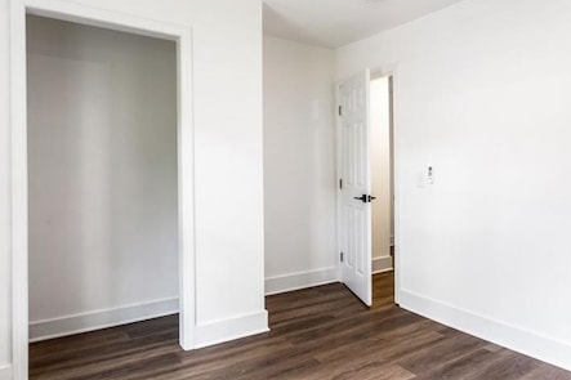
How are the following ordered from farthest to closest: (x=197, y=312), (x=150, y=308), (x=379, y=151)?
(x=379, y=151) > (x=150, y=308) > (x=197, y=312)

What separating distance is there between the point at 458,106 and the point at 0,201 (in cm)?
301

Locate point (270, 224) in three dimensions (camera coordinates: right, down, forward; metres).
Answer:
(-0.14, 0.33, 4.10)

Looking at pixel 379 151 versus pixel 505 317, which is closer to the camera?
pixel 505 317

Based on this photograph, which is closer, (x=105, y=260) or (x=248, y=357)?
(x=248, y=357)

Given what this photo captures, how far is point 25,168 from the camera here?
244cm

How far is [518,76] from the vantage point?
8.38 ft

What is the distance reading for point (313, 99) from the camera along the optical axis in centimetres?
425

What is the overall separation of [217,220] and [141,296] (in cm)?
114

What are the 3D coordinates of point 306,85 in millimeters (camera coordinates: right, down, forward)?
(224, -1098, 4191)

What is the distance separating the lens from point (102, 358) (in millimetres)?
2874

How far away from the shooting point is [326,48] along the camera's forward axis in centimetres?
426

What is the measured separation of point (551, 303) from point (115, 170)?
331 cm

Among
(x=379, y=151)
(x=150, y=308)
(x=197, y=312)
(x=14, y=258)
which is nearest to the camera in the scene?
(x=14, y=258)

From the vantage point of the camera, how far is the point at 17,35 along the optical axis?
2341 mm

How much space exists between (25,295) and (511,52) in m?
3.34

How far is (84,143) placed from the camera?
10.9ft

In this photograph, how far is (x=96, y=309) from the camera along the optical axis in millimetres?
3425

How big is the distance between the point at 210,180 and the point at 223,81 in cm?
72

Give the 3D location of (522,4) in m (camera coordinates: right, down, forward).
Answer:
(1.59, -1.24, 2.49)

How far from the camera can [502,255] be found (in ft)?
8.99

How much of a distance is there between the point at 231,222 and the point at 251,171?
0.40m

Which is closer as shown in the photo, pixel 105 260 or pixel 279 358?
pixel 279 358
